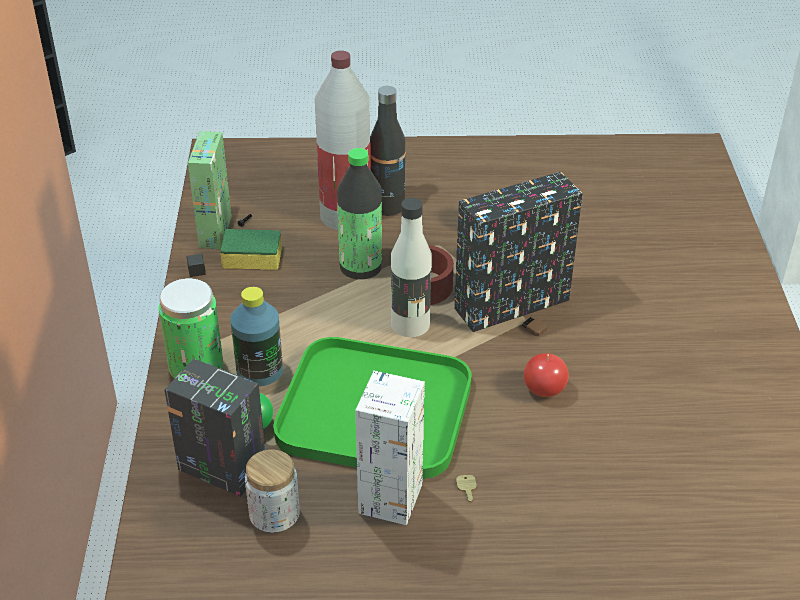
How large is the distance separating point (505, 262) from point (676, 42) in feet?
8.05

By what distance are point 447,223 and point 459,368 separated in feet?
1.20

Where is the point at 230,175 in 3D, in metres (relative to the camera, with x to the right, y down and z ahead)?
(-0.305, -0.224, 2.188)

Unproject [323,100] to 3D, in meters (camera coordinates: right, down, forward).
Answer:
(-0.121, -0.315, 1.920)

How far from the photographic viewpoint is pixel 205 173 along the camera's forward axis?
6.321 ft

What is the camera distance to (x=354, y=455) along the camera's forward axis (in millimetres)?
1654

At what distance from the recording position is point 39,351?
83.35 inches

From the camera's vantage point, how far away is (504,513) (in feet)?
5.27

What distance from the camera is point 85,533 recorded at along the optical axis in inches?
95.78

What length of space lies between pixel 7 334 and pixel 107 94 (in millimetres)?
1959

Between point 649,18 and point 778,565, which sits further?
point 649,18

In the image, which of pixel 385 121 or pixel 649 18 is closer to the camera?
pixel 385 121

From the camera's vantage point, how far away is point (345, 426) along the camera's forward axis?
171.8 cm

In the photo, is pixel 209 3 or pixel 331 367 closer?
pixel 331 367

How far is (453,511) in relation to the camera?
5.275ft

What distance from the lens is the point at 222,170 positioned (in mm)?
1999

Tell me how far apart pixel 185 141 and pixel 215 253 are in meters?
1.61

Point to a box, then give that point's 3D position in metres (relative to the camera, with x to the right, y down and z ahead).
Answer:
(516, 250), at (0.173, -0.073, 1.803)
